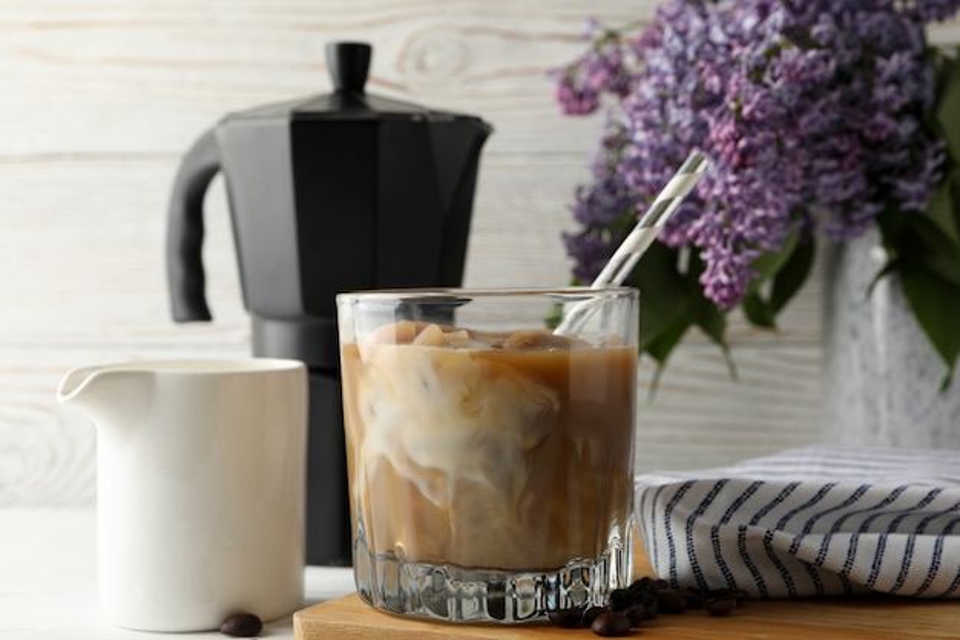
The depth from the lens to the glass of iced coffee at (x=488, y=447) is 21.8 inches.
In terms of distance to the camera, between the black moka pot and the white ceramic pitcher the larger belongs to the black moka pot.
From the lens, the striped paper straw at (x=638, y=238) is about 23.8 inches away.
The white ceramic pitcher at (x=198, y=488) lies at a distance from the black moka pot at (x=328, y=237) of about 5.4 inches.
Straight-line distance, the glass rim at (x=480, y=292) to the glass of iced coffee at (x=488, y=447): 1.8 inches.
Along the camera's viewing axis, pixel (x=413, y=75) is 37.3 inches out.
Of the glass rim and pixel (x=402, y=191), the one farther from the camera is pixel (x=402, y=191).
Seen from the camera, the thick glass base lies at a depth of 21.9 inches.
